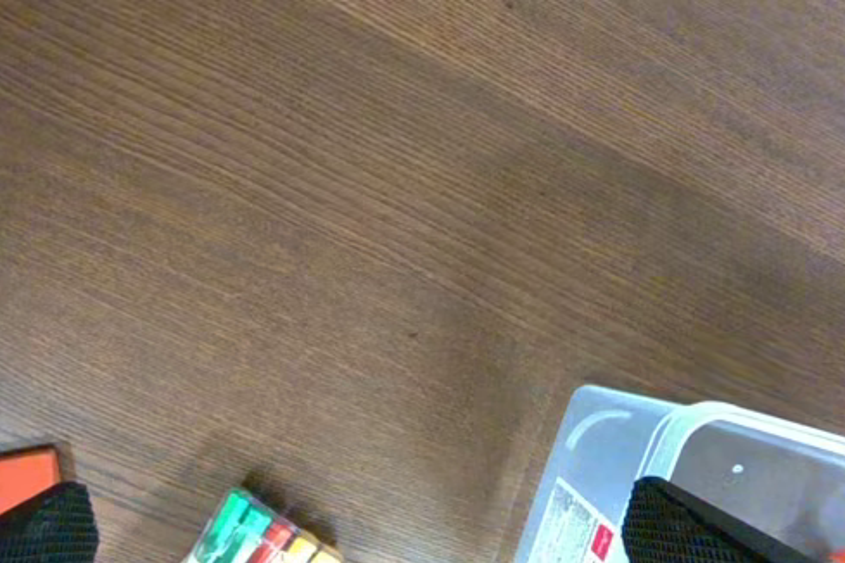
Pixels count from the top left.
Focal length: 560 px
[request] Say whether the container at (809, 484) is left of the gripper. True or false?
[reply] False
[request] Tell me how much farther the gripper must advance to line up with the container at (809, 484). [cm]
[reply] Around 16.9 cm
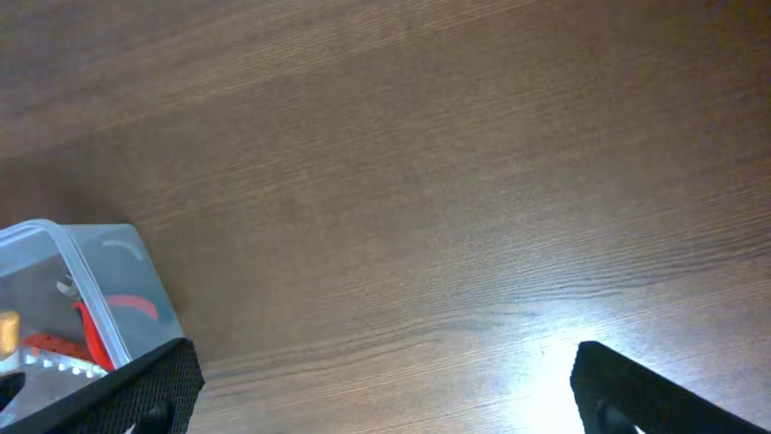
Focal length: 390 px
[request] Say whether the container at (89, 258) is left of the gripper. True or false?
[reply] True
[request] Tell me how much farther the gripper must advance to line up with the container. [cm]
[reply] Around 17.0 cm
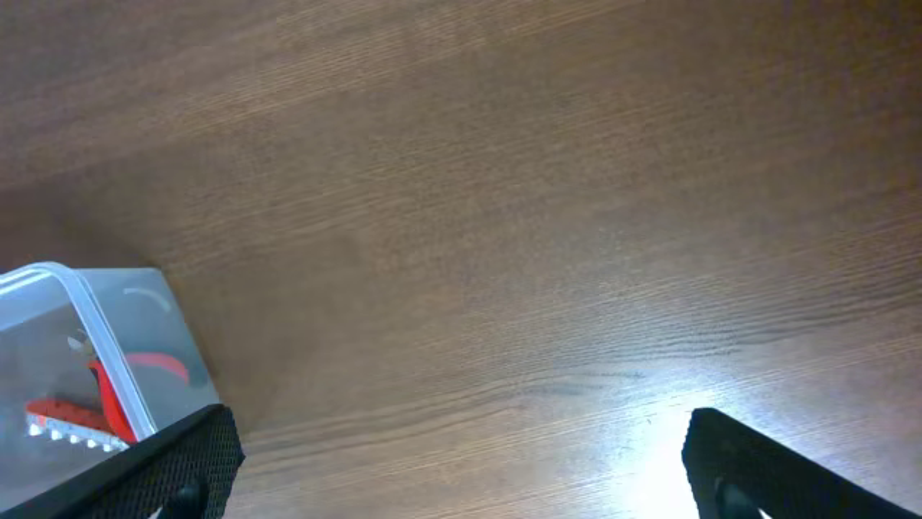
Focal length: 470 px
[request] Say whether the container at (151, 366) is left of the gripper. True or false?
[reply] True
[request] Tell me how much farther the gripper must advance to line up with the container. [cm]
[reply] Around 17.6 cm
